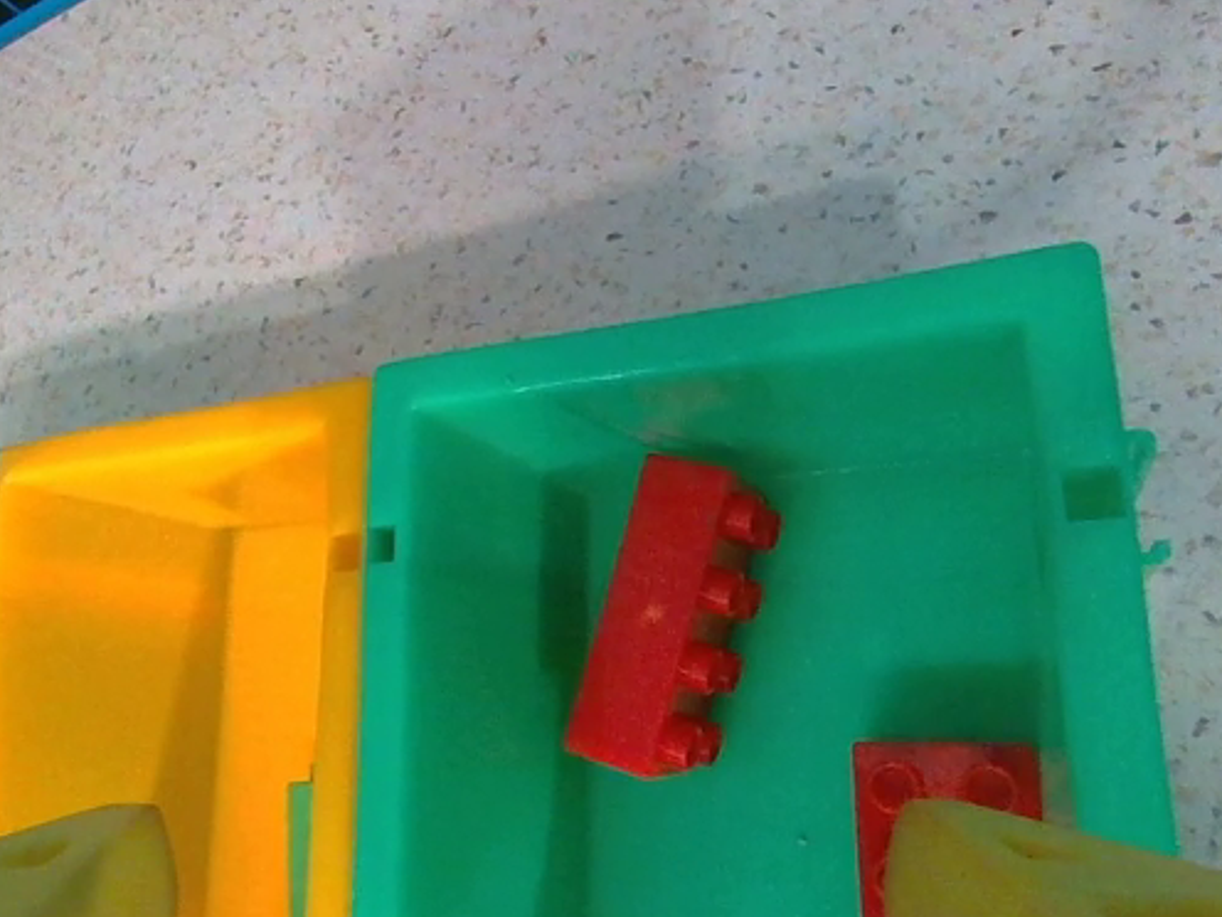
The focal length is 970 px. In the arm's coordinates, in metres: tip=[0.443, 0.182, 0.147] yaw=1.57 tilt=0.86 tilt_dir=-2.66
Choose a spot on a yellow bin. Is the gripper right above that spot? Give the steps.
Yellow bin: pixel (161, 639)
Spot straight below the gripper: (822, 804)
Gap right in the image ~ -0.174 m
Gap up in the image ~ 0.044 m
Image right, in the arm's axes = (cos(yaw), sin(yaw)) = (cos(1.57), sin(1.57)) = (0.001, 1.000)
Image up, in the arm's axes = (-sin(yaw), cos(yaw)) = (-1.000, 0.001)
Move = gap right * image right + gap up * image up = -0.174 * (0.001, 1.000) + 0.044 * (-1.000, 0.001) = (-0.044, -0.174) m
New position = tip + move = (0.443, 0.182) + (-0.044, -0.174) = (0.399, 0.008) m
Length of the move = sqrt((-0.044)**2 + (-0.174)**2) = 0.179 m
Lined up (within 0.02 m)? 0.179 >= 0.02, so no
